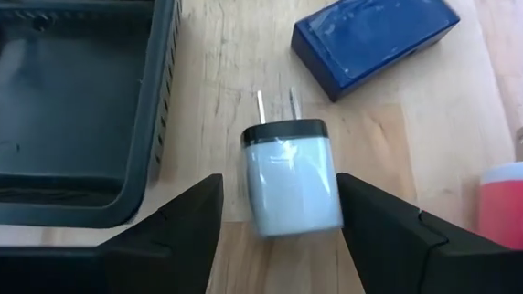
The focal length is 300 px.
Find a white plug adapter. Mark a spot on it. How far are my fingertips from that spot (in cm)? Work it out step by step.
Where the fingertips would meet: at (281, 184), depth ≈ 11.0 cm
White plug adapter: at (290, 187), depth ≈ 9.0 cm
Ahead = object depth - fingertip depth = 9.0 - 11.0 = -2.0 cm
Right of the fingertips ≈ 0.1 cm
Down from the fingertips ≈ -0.3 cm
Straight-line distance = √(ahead² + right² + down²) = √((-2.0)² + 0.1² + (-0.3)²) = 2.0 cm
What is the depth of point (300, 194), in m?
0.089
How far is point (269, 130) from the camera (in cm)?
9.5
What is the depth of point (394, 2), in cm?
12.1
